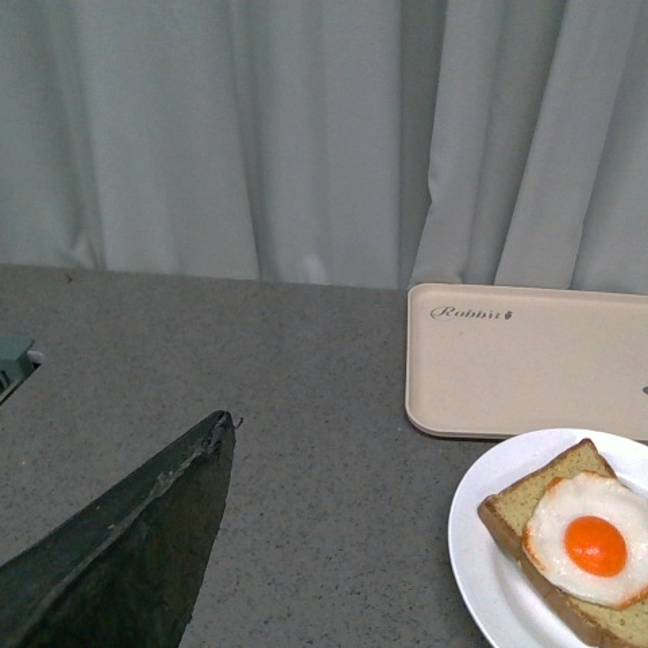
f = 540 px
Question: What's the approach distance from the fingertips to the plate near x=506, y=608?
Answer: Roughly 126 millimeters ahead of the tips.

Question: what in-plane offset gets the end effector aligned with the plate near x=506, y=608 in the wrist cam view
Answer: Adjust 55 millimeters to the right and 252 millimeters down.

